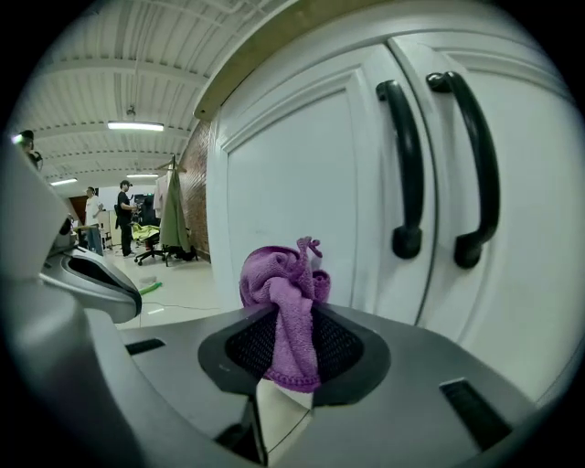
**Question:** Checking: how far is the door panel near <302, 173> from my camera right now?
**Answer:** Somewhere near 11.4 cm.

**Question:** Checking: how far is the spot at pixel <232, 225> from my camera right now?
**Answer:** Somewhere near 19.7 cm.

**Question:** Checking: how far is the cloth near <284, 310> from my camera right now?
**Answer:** Somewhere near 8.7 cm.

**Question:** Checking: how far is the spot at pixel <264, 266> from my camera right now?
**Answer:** Somewhere near 11.2 cm.

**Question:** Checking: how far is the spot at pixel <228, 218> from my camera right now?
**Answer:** Somewhere near 20.3 cm.

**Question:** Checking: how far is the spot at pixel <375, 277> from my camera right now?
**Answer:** Somewhere near 8.4 cm.

